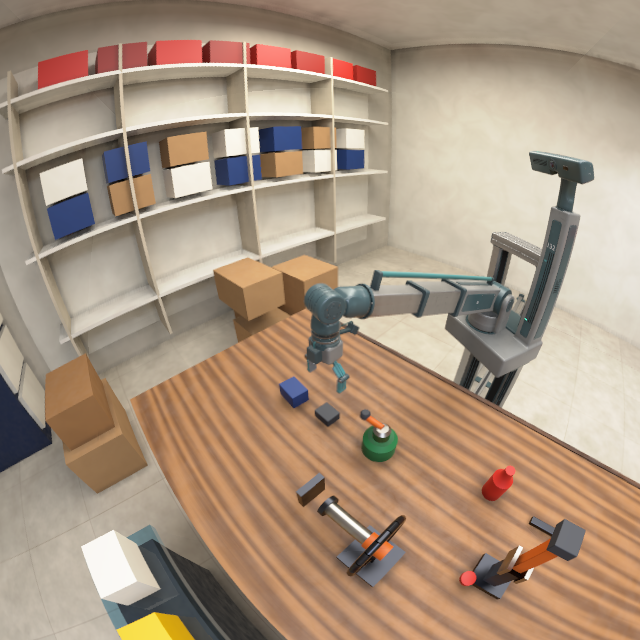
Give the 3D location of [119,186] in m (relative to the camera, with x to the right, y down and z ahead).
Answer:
(-1.391, -0.926, 1.574)

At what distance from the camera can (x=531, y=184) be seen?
2.622 meters

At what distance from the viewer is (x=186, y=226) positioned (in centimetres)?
233.4

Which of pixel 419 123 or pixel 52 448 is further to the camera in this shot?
pixel 419 123

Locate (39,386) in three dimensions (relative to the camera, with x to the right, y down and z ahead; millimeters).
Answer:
(-2410, 571, 1678)

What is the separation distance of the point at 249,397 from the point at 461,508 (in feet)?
2.378

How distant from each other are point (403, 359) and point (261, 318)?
4.983ft

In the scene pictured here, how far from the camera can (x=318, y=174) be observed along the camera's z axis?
2.906 metres

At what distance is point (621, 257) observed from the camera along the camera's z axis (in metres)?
2.057

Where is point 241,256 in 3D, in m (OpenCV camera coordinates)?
(-0.736, -0.595, 2.661)

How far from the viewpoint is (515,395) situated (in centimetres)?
189.6

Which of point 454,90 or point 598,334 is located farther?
point 454,90

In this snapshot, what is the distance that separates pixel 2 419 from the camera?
3.736ft

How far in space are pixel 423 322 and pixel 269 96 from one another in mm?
2708

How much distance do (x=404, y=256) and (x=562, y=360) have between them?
270.8cm

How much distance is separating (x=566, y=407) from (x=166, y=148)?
367.4 cm

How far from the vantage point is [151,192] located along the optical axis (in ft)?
5.789

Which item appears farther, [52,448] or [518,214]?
[518,214]

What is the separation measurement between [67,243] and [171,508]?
180.1 centimetres

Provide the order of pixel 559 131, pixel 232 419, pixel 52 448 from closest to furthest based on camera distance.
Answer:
pixel 232 419
pixel 52 448
pixel 559 131

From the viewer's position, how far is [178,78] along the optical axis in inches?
64.69

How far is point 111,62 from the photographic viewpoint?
1.062m

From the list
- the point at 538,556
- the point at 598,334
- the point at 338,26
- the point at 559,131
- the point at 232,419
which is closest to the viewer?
the point at 538,556
